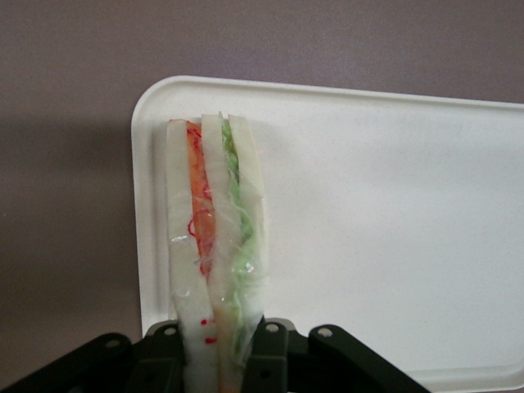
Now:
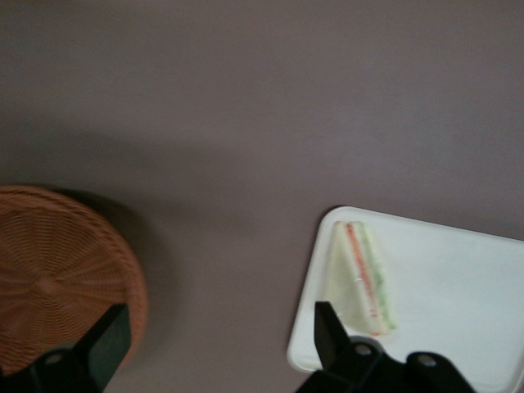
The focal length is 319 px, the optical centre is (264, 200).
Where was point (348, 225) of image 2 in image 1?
[190, 124]
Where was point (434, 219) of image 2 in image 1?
[369, 86]
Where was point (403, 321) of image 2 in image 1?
[341, 295]
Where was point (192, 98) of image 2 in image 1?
out of view
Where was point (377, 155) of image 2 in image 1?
out of view
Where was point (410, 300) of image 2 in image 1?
[348, 257]
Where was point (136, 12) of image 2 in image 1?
out of view
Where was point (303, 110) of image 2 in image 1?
out of view
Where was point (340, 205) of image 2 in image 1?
[163, 82]
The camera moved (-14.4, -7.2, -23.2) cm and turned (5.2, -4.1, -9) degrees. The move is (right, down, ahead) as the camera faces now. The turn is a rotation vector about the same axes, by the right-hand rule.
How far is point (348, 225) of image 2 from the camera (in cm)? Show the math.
Match in image 1: (190, 124)
Lens distortion: small
With the camera's turn undone = (190, 124) rotated by (-5.2, 4.1, 9) degrees = (225, 146)
Disparity in x = 225 - 348 = -123 px
Pixels from centre = 225 - 264 = -39 px
Depth = (focal length * move right - pixels from centre * move ahead) / disparity = (319 * (-14.4) - (-39) * (-23.2)) / (-123) = (-4593.6 - 904.8) / (-123) = -5498.4 / (-123) = 44.7 cm
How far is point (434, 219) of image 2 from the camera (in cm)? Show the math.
Match in image 1: (369, 86)
Lens distortion: small
With the camera's turn undone = (369, 86) rotated by (-5.2, 4.1, 9) degrees = (406, 134)
Disparity in y = 134 - 219 = -85 px
Pixels from centre = 134 - 200 = -66 px
Depth = (focal length * move down - pixels from centre * move ahead) / disparity = (319 * (-7.2) - (-66) * (-23.2)) / (-85) = (-2296.8 - 1531.2) / (-85) = -3828 / (-85) = 45.0 cm
